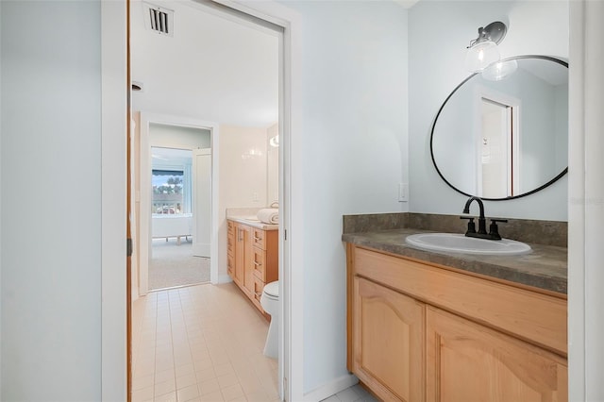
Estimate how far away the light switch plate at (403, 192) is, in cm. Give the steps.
Endpoints: (403, 182), (402, 202)
Actual span ≈ 13.4 cm
Apparent span = √((403 − 402)² + (202 − 182)²) = 20 px
Focal length ≈ 270 px
Depth = focal length × actual span / apparent span = 270 × 13.4 / 20 = 180.9 cm
